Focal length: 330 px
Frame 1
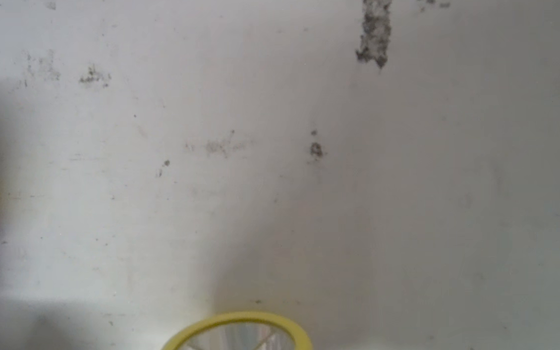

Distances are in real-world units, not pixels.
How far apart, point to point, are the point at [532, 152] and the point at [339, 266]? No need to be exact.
68 millimeters
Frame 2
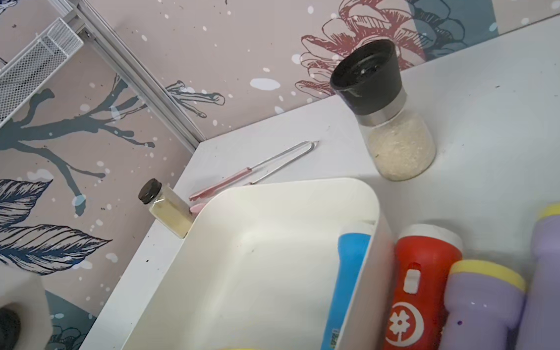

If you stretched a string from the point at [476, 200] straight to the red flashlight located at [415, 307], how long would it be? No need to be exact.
126 millimeters
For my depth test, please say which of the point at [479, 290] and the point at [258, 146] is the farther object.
the point at [258, 146]
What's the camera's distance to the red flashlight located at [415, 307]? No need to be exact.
257 millimeters
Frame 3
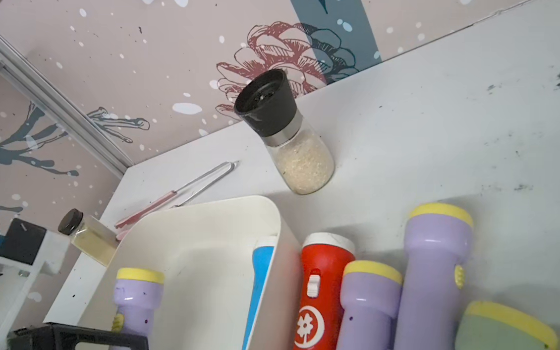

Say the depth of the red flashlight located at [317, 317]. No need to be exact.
266 millimeters
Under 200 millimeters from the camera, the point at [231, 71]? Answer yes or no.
no
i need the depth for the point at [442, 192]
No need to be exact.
326 millimeters
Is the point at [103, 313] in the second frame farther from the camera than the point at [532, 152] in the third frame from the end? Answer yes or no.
yes
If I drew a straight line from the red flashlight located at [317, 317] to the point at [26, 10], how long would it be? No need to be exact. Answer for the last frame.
707 millimeters
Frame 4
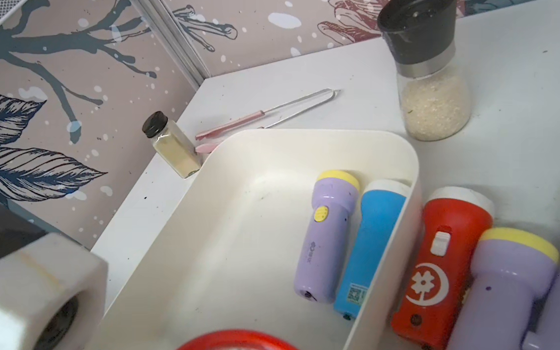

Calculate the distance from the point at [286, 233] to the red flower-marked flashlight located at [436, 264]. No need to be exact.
167 millimeters
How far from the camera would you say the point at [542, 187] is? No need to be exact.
303 millimeters
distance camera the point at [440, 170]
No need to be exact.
355 millimeters
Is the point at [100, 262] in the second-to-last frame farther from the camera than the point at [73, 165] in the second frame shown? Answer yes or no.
no
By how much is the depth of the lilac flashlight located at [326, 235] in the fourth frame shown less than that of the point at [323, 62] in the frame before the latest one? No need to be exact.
250 millimeters
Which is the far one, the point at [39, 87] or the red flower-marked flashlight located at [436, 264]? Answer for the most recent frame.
the point at [39, 87]
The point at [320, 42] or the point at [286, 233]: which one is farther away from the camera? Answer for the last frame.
the point at [320, 42]
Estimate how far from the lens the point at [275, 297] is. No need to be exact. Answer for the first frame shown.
116 millimeters
